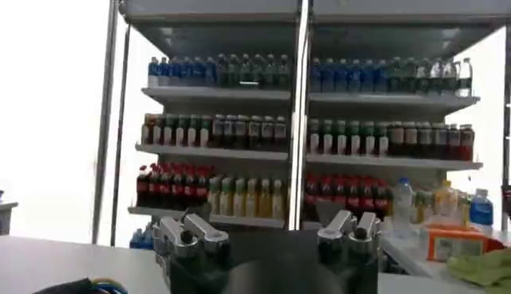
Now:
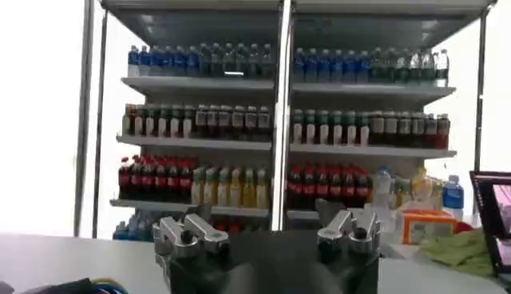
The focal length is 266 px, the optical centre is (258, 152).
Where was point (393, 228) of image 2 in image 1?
[416, 243]
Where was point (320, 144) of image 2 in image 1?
[338, 154]
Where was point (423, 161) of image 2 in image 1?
[446, 174]
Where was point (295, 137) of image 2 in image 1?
[312, 147]
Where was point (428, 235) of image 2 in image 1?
[456, 252]
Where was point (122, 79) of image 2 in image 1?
[143, 89]
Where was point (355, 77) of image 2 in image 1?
[373, 86]
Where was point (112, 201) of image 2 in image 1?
[129, 209]
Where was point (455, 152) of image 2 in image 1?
[481, 165]
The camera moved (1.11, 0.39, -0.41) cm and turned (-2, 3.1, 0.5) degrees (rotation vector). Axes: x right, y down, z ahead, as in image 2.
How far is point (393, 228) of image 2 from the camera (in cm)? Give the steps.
In image 1: (416, 243)
Lens distortion: small
Without the rotation = (416, 243) rotated by (2, -3.1, -0.5) degrees = (396, 229)
Disparity in x = 396 - 393 = 3 px, too small to triangulate
Depth by eye ≈ 96.7 cm
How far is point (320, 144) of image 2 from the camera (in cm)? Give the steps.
In image 1: (338, 154)
Lens distortion: small
Without the rotation = (338, 154) rotated by (2, -3.1, -0.5) degrees = (323, 144)
Disparity in x = 323 - 320 = 3 px, too small to triangulate
Depth by eye ≈ 145.4 cm
